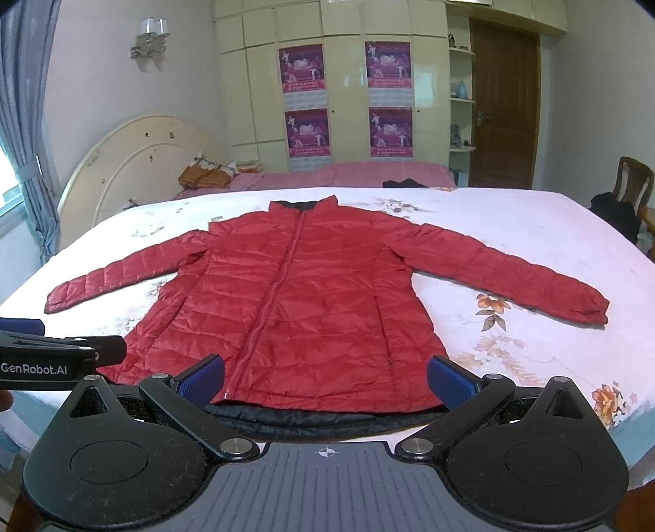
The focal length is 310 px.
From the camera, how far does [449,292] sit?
47.2 centimetres

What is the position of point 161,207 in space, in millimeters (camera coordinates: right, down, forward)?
(-585, -212, 969)

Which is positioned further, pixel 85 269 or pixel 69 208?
pixel 69 208

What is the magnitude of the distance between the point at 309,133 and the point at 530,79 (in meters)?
2.462

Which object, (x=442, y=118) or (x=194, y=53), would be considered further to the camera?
(x=442, y=118)

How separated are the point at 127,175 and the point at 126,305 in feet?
4.299

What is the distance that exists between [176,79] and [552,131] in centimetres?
354.9

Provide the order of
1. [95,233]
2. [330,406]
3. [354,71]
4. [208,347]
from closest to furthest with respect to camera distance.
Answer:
[330,406] → [208,347] → [95,233] → [354,71]

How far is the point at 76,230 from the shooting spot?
1.092m

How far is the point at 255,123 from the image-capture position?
8.428 feet

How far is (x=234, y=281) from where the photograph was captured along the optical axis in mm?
508

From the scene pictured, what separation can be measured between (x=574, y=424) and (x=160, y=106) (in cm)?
230.7

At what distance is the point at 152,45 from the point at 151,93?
0.347 meters

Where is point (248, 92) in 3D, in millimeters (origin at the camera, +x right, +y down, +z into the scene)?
(-706, -1565, 2419)

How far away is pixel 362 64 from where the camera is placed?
2212 mm

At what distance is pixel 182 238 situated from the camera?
2.274ft

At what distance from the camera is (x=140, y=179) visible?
5.014 ft

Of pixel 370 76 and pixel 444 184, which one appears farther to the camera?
pixel 370 76

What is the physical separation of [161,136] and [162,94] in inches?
13.51

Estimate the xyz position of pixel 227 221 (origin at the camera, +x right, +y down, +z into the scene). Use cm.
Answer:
(-25.5, -11.6, 75.7)

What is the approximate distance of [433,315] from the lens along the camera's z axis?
427mm

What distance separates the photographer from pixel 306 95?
2.403 metres

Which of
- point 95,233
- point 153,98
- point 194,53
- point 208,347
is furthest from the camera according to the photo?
point 194,53
